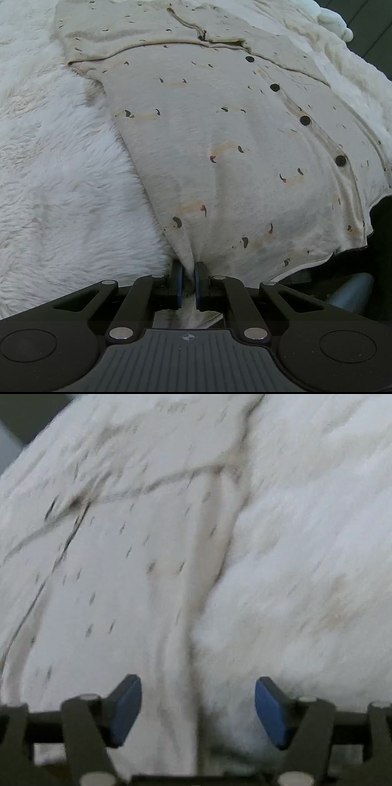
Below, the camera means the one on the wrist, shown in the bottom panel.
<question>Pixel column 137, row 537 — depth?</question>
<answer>Roughly 34.0 centimeters from the viewpoint.</answer>
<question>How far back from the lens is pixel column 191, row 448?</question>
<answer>Maybe 39.7 centimeters.</answer>
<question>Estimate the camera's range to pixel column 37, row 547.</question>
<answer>It's about 50.1 centimeters away.</answer>
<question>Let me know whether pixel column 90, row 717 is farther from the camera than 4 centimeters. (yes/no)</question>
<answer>Yes.</answer>
